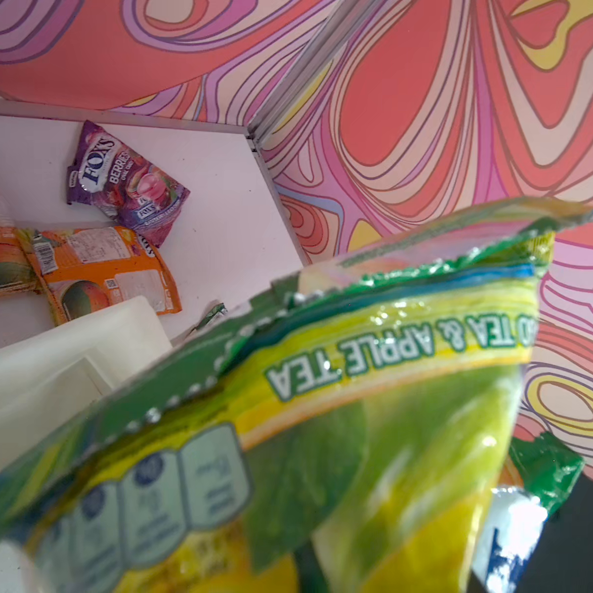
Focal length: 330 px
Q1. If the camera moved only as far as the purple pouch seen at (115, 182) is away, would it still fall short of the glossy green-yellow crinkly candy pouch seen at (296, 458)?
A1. No

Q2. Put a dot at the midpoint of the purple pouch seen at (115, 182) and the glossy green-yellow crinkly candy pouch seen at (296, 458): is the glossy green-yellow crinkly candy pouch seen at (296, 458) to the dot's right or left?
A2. Right

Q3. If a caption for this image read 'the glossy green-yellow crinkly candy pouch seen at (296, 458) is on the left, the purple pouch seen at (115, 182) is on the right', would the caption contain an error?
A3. Yes

